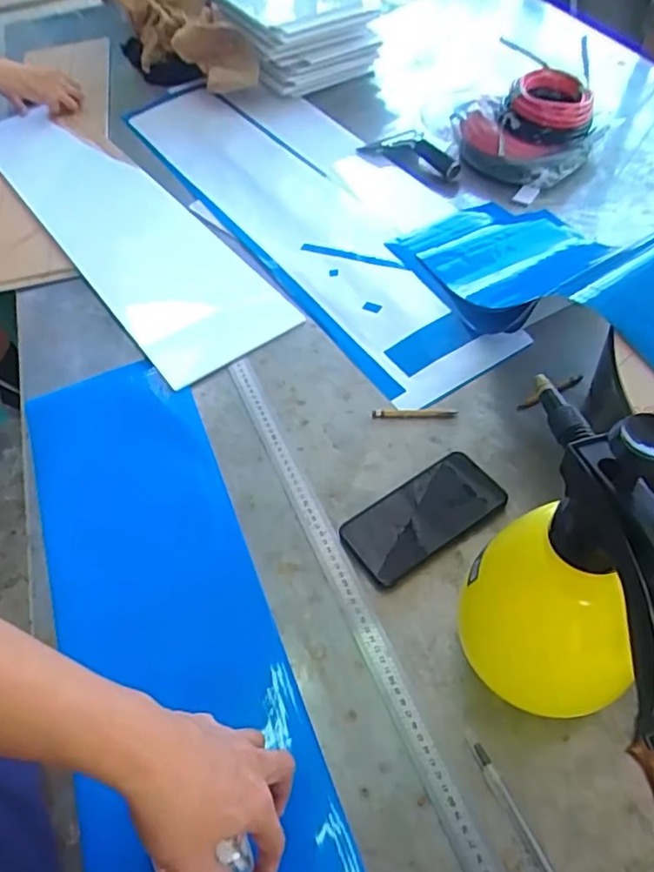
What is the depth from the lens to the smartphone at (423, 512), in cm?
62.3
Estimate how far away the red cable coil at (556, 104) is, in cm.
98.6
